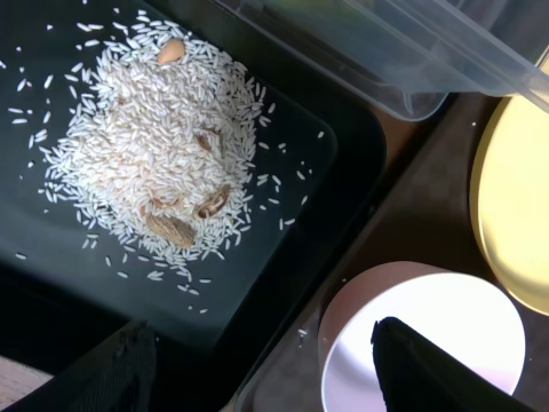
1. Is the separation between the white bowl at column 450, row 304 and the tool tip below 3 inches? Return a boolean.
false
2. Give the lateral move that would center the gripper on the black tray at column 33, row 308. Measure in inches. No need to be exact. Tell me briefly.
Estimate: 5 inches to the left.
3. How far forward of the tool tip is the black tray, along the tool axis? Measure in inches. No need to be exact. Tell me briefly.
3 inches from the fingertips.
